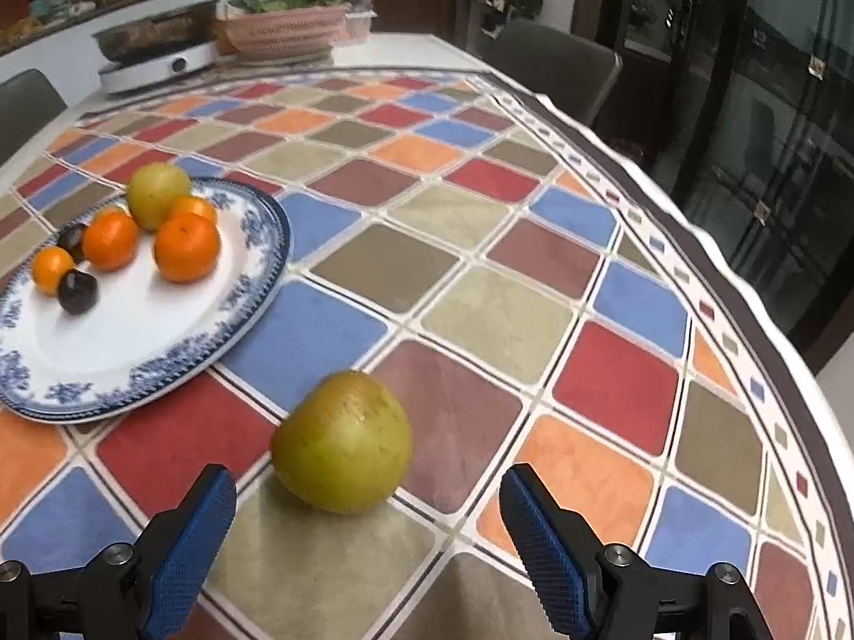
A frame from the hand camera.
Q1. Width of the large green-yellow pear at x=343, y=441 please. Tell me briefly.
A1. 1.8 inches or so.

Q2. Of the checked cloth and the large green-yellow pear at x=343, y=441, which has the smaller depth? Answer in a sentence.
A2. The large green-yellow pear is nearer.

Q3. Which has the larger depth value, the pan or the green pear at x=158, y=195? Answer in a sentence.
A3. It would be the pan.

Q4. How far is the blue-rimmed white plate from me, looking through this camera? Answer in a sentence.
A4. It's roughly 7.4 inches from the lens.

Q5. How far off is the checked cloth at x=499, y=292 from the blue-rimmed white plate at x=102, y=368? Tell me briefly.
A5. Roughly 8.6 inches.

